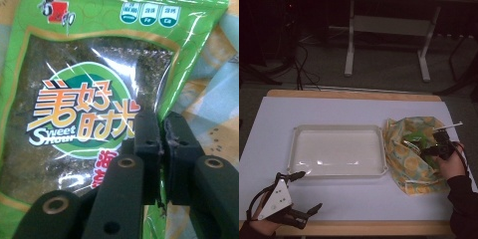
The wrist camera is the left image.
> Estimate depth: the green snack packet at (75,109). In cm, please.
The depth is 9.9 centimeters.
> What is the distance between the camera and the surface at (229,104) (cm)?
8.7 centimeters.
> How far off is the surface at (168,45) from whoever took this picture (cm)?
9.4 centimeters or so.
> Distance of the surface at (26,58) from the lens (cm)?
About 10.6 centimeters.
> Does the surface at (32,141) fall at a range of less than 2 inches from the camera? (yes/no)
no
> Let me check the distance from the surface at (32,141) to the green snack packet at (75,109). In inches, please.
Roughly 0.9 inches in a straight line.
